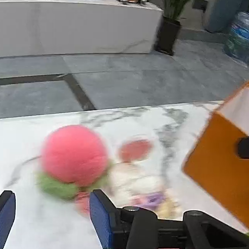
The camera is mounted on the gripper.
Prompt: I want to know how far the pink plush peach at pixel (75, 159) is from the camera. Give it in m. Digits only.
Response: 0.329

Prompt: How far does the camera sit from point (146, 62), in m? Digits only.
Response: 1.724

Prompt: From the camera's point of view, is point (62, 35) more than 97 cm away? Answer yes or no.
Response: Yes

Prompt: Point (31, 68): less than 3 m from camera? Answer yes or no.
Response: Yes

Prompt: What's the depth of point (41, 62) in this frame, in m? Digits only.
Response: 1.399

